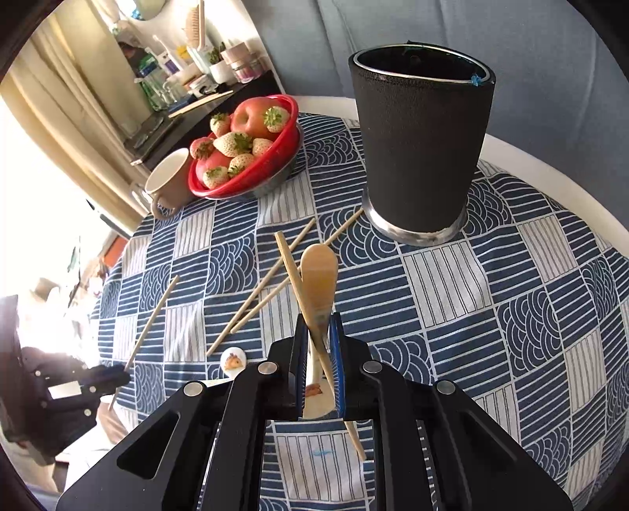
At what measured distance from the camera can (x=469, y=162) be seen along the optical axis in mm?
142

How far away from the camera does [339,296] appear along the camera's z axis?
223mm

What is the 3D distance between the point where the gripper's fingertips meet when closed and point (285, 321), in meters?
0.104

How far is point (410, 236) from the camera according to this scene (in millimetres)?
221

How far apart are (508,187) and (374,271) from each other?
0.687 ft

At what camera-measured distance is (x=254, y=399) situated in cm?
6.2

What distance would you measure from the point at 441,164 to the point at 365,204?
0.117 meters

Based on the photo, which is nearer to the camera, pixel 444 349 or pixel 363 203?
pixel 444 349

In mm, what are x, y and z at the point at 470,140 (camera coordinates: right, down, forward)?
(104, -81, 121)

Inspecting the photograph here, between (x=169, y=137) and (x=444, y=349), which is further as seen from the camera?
(x=169, y=137)

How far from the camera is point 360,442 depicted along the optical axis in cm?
15.7

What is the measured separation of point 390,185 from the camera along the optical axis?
182 millimetres

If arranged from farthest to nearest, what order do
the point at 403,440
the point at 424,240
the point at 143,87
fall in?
the point at 143,87
the point at 424,240
the point at 403,440

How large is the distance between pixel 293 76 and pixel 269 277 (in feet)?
1.464

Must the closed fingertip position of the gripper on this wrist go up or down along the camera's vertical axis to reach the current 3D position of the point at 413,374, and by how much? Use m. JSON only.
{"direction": "down", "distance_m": 0.057}

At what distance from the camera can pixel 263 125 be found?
0.246 meters

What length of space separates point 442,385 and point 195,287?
0.941 feet

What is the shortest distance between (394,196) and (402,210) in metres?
0.017

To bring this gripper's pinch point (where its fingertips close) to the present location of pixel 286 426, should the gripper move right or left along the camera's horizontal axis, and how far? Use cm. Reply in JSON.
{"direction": "left", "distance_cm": 2.5}

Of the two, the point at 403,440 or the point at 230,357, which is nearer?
the point at 403,440

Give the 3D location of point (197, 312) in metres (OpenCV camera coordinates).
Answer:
(-0.135, 0.059, 0.255)

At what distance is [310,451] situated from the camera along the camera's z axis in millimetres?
164

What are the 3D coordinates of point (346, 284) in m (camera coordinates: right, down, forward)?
(0.031, 0.021, 0.227)

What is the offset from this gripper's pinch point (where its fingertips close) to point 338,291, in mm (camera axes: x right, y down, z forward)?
(22, -9, 96)

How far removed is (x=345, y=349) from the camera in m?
0.089

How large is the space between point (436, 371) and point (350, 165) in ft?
0.847

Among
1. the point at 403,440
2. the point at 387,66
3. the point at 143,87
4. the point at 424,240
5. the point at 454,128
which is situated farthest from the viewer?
the point at 143,87
